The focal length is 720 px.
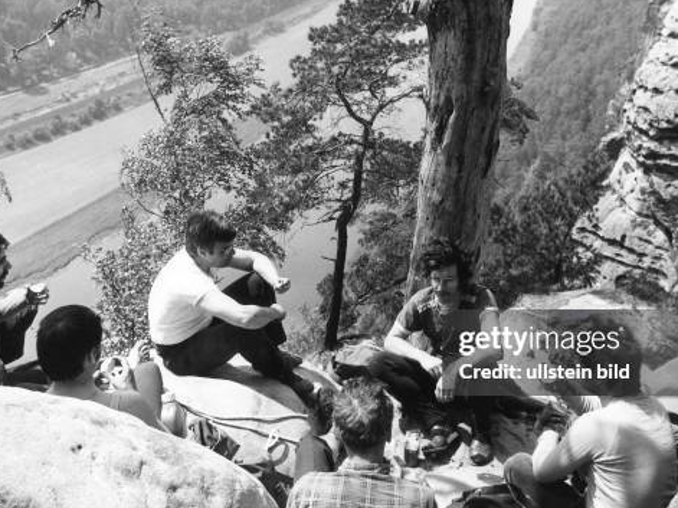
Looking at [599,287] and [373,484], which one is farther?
[599,287]

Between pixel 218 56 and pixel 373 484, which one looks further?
pixel 218 56

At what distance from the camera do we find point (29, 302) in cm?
360

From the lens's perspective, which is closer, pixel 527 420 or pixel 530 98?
pixel 527 420

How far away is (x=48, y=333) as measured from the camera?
2504 millimetres

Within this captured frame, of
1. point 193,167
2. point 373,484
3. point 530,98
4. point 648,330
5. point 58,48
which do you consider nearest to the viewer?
point 373,484

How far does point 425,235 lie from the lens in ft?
15.6

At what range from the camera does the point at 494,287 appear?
42.7 ft

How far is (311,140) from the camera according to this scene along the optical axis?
13.9m

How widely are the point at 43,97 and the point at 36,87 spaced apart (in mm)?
3071

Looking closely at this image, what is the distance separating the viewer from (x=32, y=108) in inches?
2452

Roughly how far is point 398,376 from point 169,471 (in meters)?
2.18

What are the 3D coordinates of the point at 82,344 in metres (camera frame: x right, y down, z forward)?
(-0.89, 0.32, 2.53)

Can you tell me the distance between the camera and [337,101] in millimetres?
13119

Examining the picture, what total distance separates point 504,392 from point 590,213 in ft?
37.5

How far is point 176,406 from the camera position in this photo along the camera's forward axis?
3.31 metres

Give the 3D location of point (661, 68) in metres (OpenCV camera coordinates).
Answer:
(5.67, -3.26, 12.40)

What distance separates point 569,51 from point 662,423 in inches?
1903

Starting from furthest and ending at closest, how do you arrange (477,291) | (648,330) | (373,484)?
1. (648,330)
2. (477,291)
3. (373,484)

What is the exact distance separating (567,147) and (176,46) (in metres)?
24.2

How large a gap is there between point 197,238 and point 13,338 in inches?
41.1

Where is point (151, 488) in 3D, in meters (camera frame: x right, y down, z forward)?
(-0.45, 0.56, 1.73)

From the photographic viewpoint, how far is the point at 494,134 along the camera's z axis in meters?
4.37
